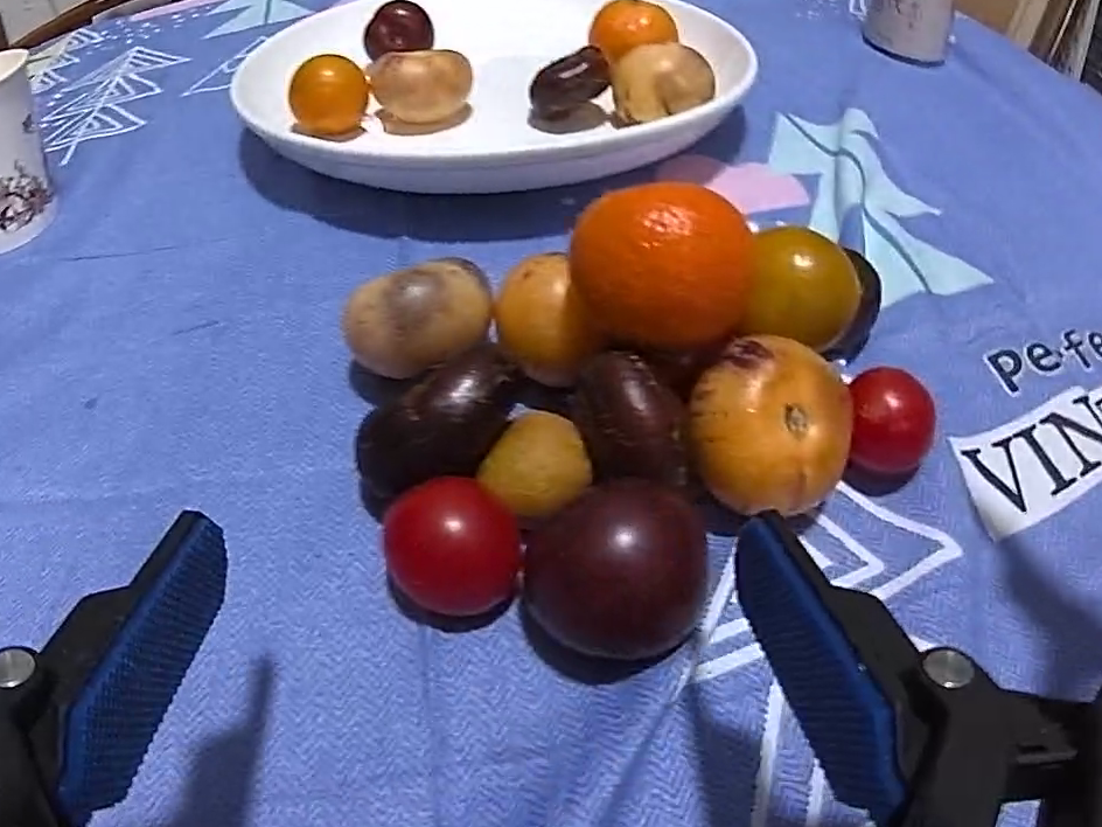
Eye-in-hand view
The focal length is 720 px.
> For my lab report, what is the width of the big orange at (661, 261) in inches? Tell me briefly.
My estimate is 1.7 in.
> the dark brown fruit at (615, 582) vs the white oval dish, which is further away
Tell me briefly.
The white oval dish is deeper.
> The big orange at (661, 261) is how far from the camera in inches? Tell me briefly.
6.0 in or so.
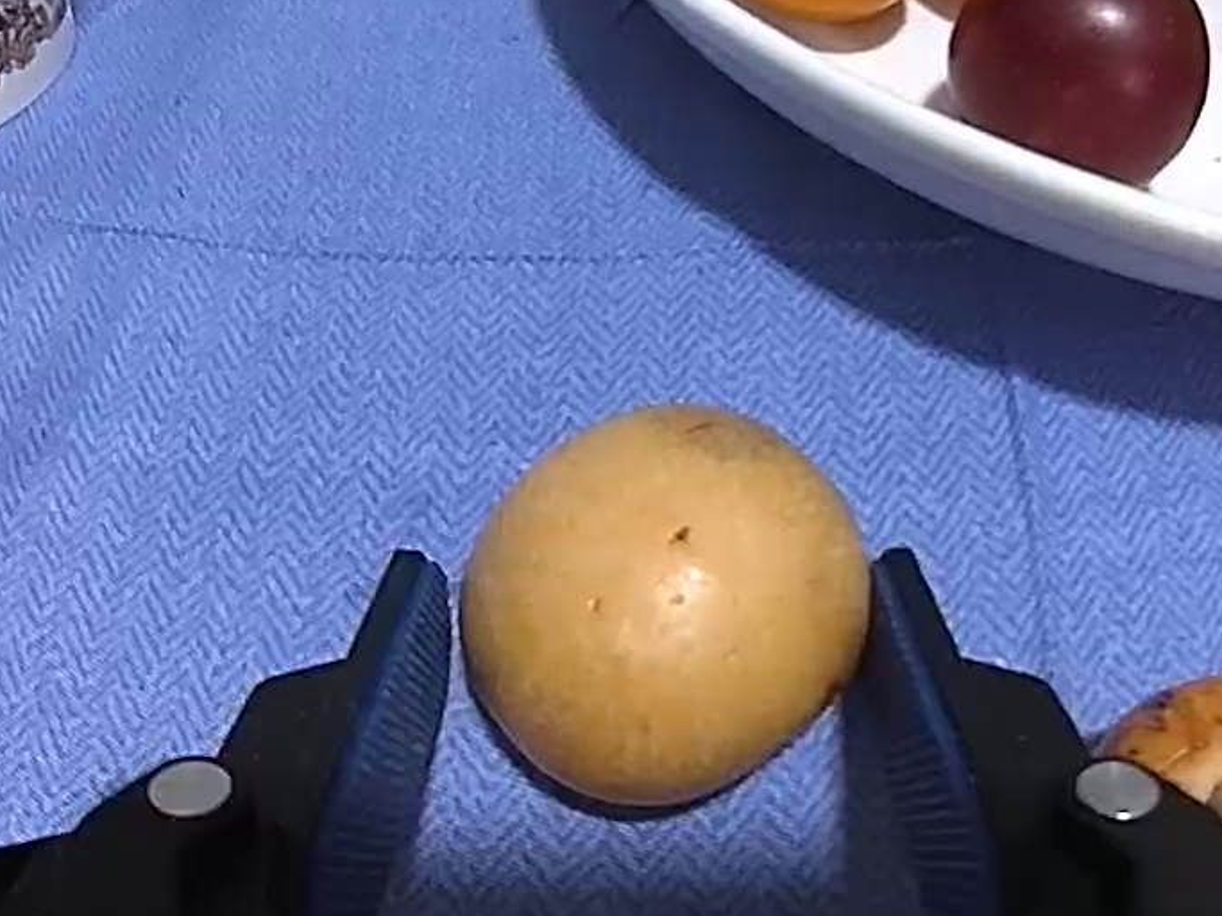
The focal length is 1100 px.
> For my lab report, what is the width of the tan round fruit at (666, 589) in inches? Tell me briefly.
My estimate is 1.7 in.
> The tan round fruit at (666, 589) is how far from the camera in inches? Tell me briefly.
4.0 in or so.
